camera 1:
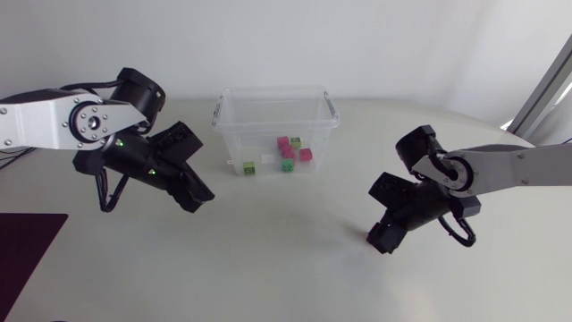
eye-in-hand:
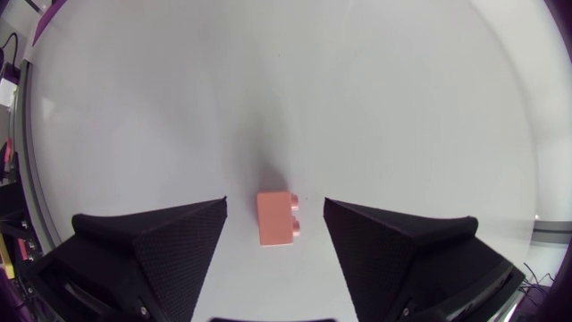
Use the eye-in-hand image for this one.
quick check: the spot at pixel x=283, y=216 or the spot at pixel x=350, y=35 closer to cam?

The spot at pixel x=283, y=216.

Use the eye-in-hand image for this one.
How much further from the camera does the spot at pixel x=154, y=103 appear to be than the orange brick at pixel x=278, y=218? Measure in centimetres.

3.6 cm.

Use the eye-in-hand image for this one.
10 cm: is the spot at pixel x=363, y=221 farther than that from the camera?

No.

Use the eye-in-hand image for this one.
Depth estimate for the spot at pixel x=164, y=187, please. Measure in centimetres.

13.9 cm.

